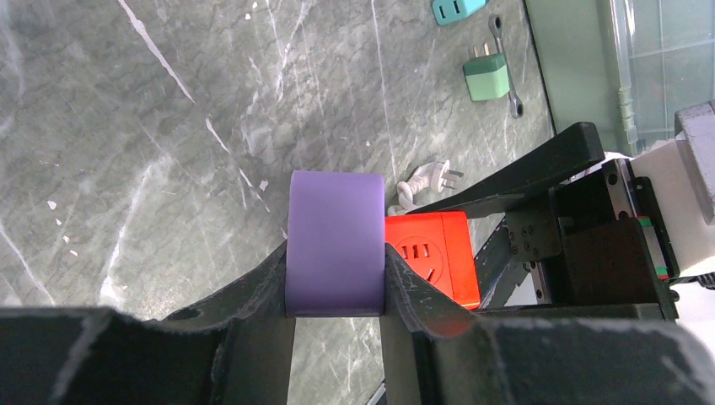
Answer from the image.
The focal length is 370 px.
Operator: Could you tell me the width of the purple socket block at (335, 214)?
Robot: 1.2 inches.
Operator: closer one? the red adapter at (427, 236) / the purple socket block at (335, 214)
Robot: The purple socket block.
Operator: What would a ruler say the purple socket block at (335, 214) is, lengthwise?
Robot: 1.9 inches.
